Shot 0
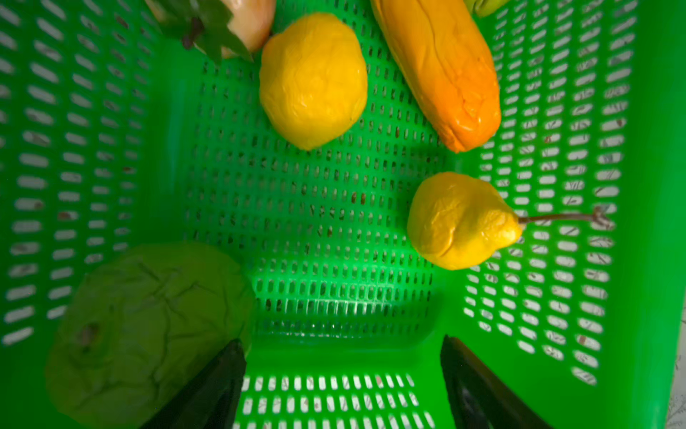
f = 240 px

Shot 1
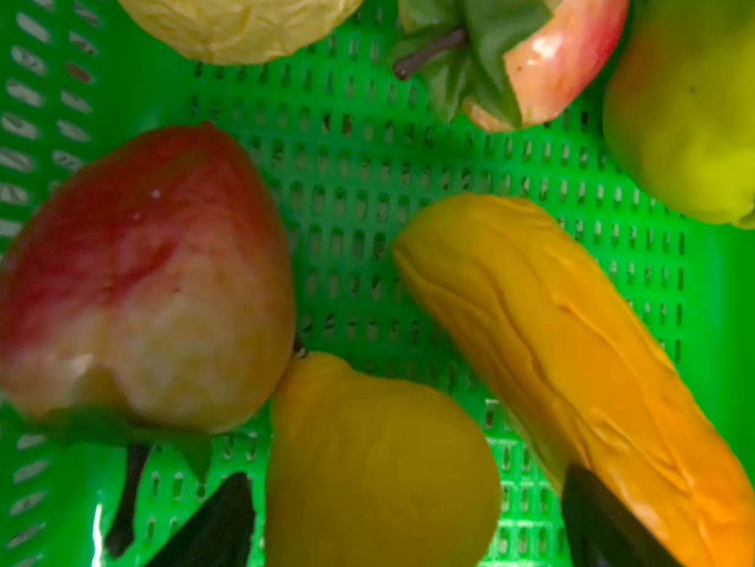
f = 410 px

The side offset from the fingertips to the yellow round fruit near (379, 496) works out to 5 mm left.
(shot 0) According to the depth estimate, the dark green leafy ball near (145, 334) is 81 mm from the camera.
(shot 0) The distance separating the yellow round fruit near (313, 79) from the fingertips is 107 mm.
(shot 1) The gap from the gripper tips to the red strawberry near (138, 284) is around 70 mm.
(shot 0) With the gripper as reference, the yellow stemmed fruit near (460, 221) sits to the right.
